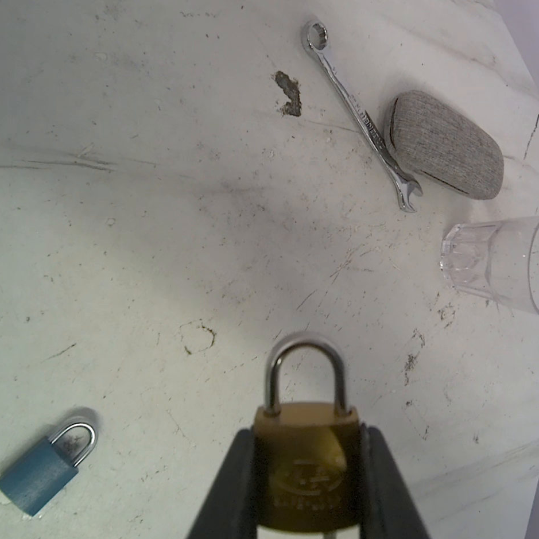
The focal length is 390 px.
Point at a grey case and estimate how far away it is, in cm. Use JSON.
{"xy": [440, 146], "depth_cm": 33.0}
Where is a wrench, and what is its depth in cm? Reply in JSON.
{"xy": [314, 34], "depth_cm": 29.0}
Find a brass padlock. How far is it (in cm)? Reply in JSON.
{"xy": [306, 433], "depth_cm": 8.8}
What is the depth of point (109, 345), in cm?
21.6
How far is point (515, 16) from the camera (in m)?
0.46
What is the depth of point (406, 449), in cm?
36.9
